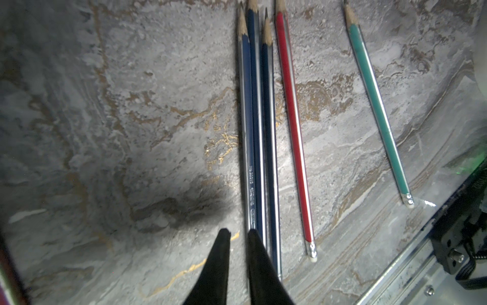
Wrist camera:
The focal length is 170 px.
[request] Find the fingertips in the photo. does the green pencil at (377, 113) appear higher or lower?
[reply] higher
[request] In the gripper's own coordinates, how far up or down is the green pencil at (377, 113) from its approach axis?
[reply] 4.7 cm up
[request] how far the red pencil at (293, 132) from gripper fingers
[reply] around 7.2 cm
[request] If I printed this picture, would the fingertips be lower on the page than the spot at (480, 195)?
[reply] yes
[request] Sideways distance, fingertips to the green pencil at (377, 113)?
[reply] 11.0 cm right
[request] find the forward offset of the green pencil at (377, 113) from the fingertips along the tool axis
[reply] around 6.9 cm
